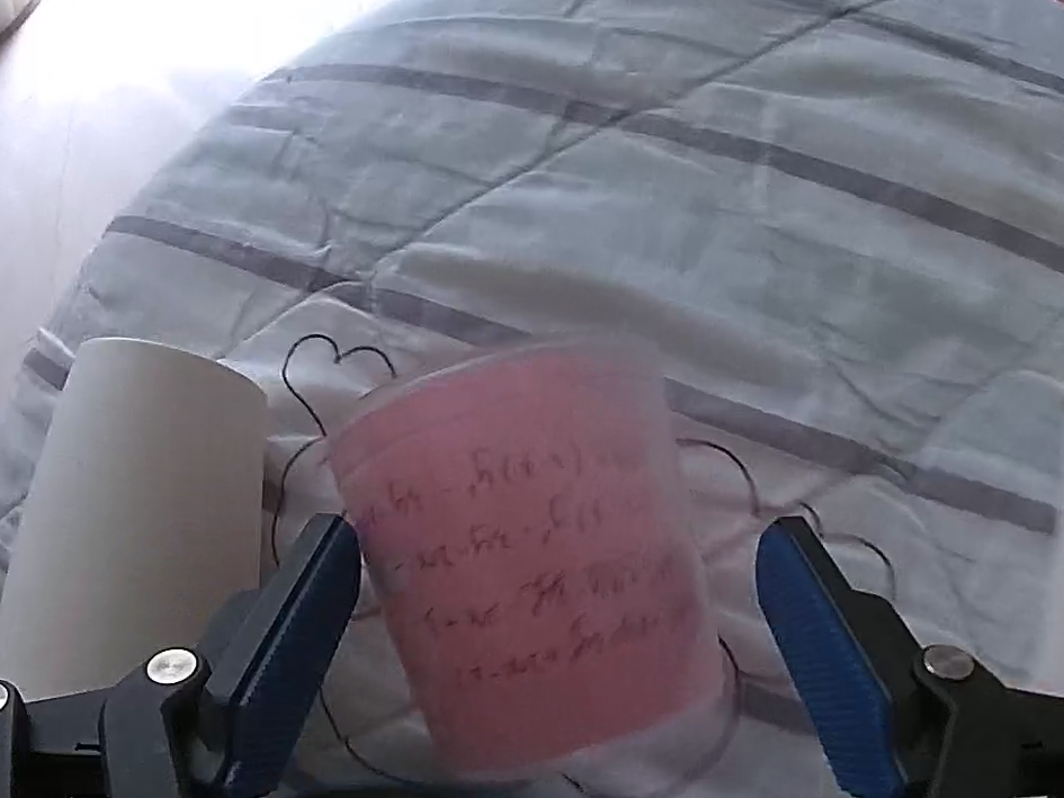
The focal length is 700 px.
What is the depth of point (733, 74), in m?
0.177
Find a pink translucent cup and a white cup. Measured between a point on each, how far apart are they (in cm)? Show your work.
Pink translucent cup: pixel (539, 559), depth ≈ 10.5 cm
White cup: pixel (140, 492), depth ≈ 11.9 cm
Difference in the image plane ≈ 8.1 cm
Depth difference = 11.9 − 10.5 = 1.4 cm
Distance = √(difference in the image plane² + depth difference²) = √(8.1² + 1.4²) = 8.2 cm
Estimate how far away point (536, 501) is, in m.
0.106
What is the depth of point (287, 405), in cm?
17.3
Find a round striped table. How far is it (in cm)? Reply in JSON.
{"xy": [793, 166], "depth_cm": 16.7}
